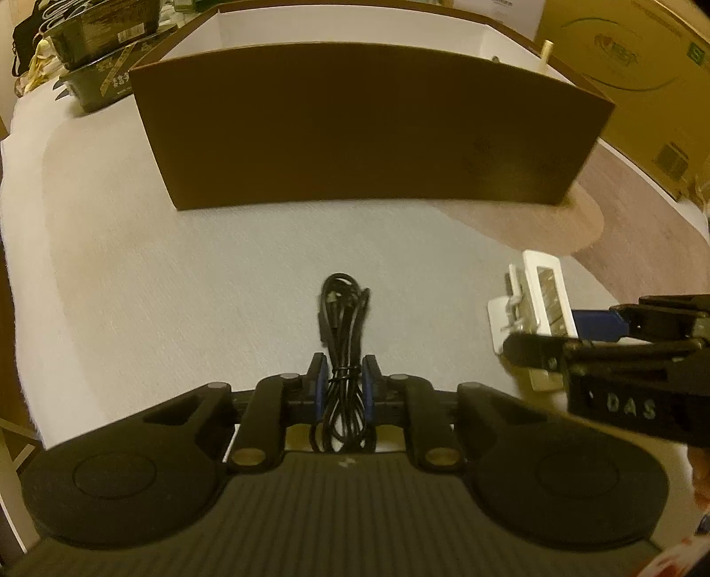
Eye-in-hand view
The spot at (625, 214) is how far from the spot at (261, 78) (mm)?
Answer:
388
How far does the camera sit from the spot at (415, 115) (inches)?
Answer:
7.2
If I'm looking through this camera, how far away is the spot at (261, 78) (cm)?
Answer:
15.2
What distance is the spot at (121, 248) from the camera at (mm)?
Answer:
208
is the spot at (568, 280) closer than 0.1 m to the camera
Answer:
No
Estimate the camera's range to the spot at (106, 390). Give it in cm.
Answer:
15.2
